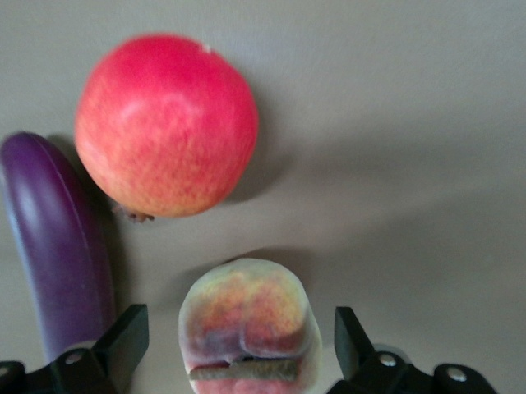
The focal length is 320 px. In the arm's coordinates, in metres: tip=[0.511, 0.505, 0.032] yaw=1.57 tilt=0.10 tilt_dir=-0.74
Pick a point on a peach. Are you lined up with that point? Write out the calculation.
Peach: at (251, 338)
Going straight down, the gripper lands at: (244, 313)
Gap right in the image: about 0.007 m
Gap up in the image: about 0.003 m
Image right, in the arm's axes = (cos(yaw), sin(yaw)) = (cos(1.57), sin(1.57)) = (0.001, 1.000)
Image up, in the arm's axes = (-sin(yaw), cos(yaw)) = (-1.000, 0.001)
Move = gap right * image right + gap up * image up = 0.007 * (0.001, 1.000) + 0.003 * (-1.000, 0.001) = (-0.003, 0.007) m
Target = tip + move = (0.511, 0.505) + (-0.003, 0.007) = (0.508, 0.512) m
Length of the move = sqrt((-0.003)^2 + 0.007^2) = 0.008 m
Lined up (within 0.02 m)? 0.008 < 0.02, so yes
